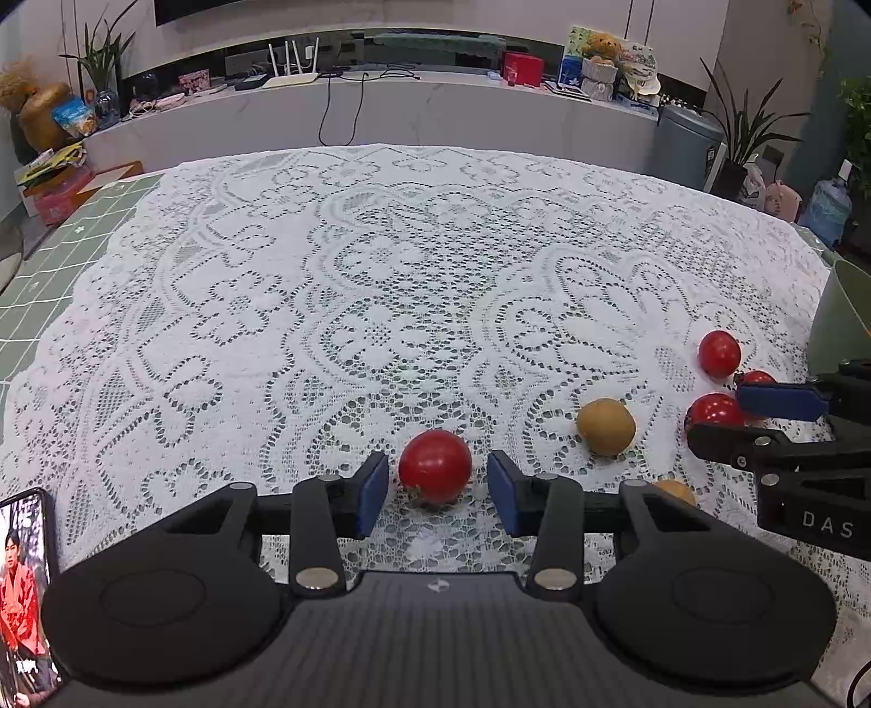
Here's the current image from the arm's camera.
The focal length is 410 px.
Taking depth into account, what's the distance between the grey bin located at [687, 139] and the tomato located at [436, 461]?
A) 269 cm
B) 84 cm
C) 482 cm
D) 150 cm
D) 150 cm
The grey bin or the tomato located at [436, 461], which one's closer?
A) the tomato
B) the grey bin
A) the tomato
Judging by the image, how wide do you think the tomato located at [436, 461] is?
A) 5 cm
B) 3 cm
B) 3 cm
